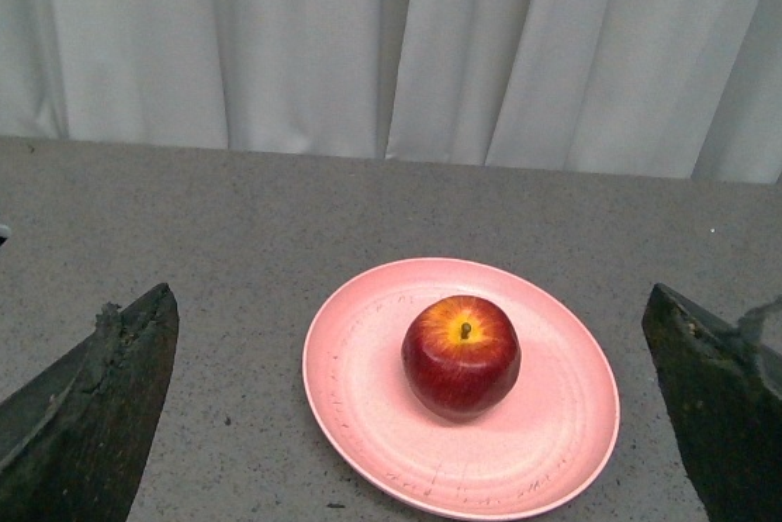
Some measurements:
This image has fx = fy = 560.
From where the picture was taken, the plate is about 39.3 centimeters away.
To fit around the apple, the fingers should spread 8.0 centimeters.
Going straight from the plate seen at column 537, row 431 to the apple seen at column 462, row 356 covers 9.2 centimeters.
The camera is separated from the apple by 36.1 centimeters.
